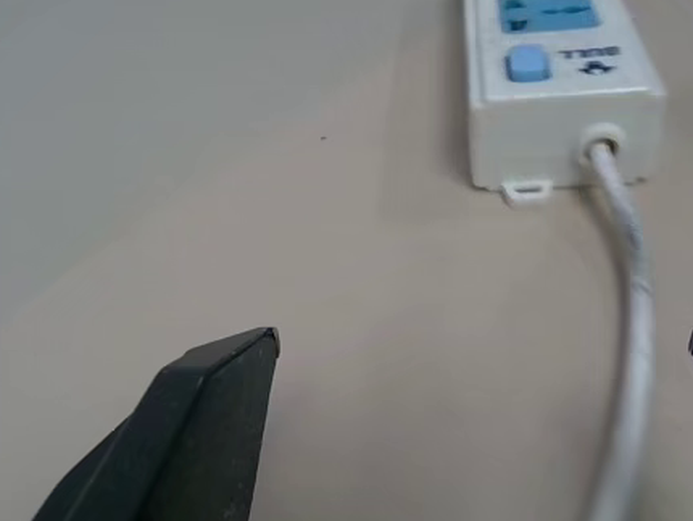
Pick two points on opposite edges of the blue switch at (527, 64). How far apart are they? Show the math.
Physical size ≈ 1.2 cm
Edges: (505, 64), (548, 64)
Size in the image = 548 − 505 = 43 px
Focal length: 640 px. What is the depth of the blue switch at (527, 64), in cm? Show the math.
Distance = focal length × physical size / size in the image = 640 × 1.2 / 43 = 17.9 cm
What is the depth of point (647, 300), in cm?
16.4
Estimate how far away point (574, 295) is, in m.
0.170
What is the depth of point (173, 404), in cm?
7.1
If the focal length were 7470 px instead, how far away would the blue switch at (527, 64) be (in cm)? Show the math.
Distance = focal length × physical size / size in the image = 7470 × 1.2 / 43 = 208.5 cm
